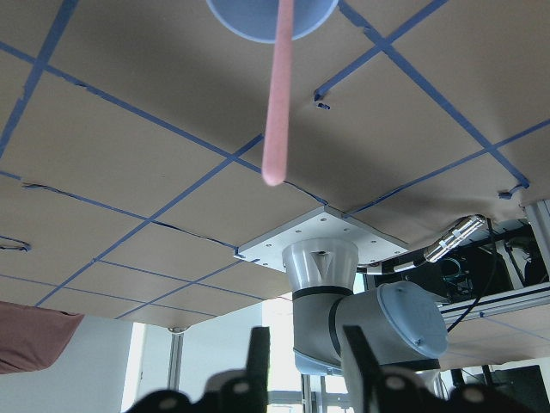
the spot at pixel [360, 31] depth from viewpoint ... 36.5 cm
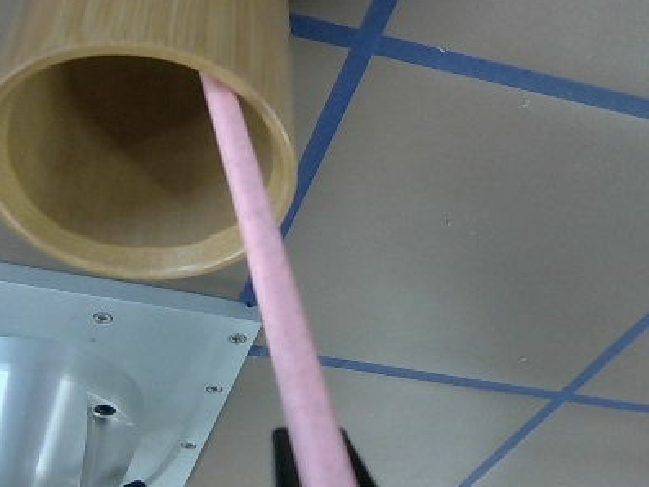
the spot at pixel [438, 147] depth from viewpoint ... 35.5 cm
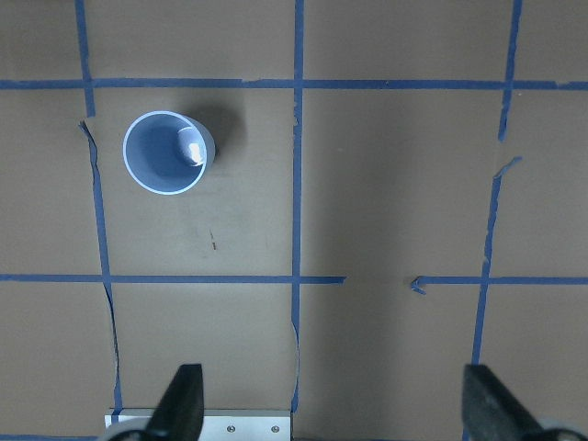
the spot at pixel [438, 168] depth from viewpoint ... 50.5 cm
